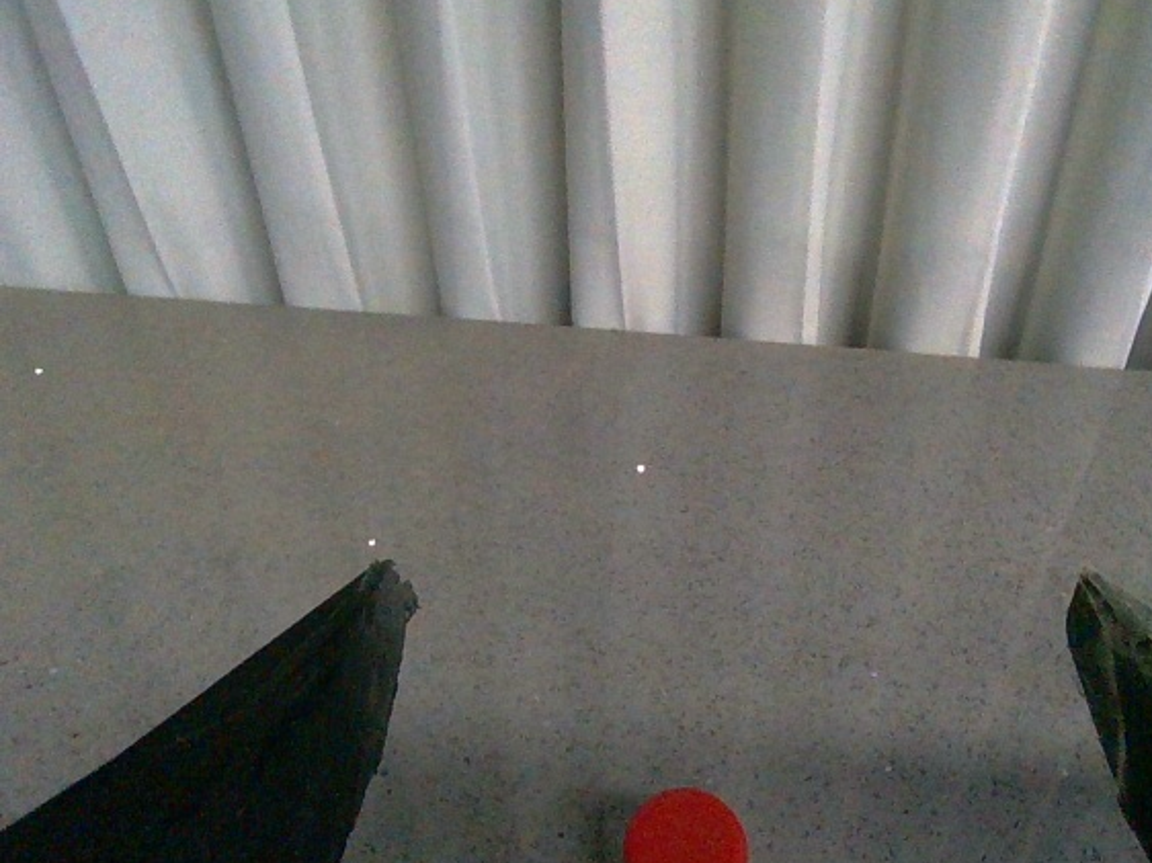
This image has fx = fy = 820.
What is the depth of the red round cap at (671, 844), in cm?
24.9
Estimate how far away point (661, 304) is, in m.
0.72
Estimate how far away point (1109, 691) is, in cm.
9.0
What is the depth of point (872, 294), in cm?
71.8
